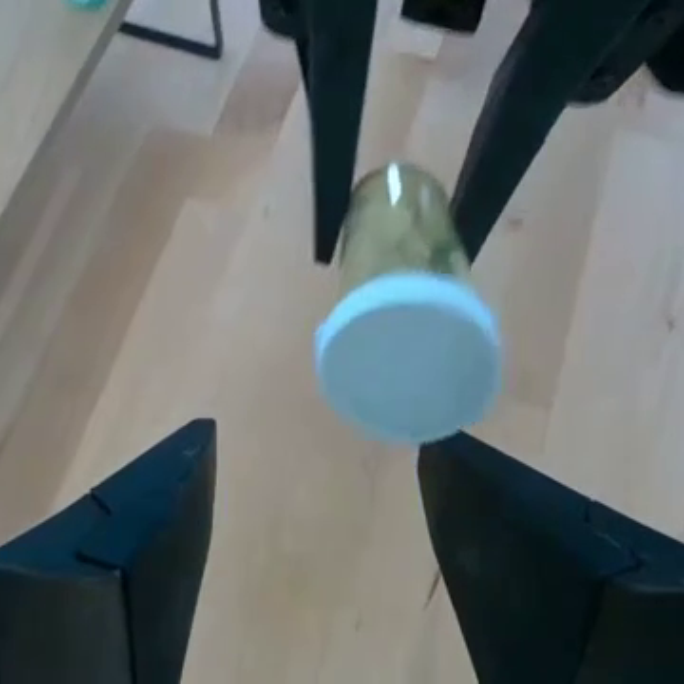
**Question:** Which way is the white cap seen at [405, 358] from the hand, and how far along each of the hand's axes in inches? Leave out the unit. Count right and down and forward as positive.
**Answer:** (0.4, -1.0, -0.6)

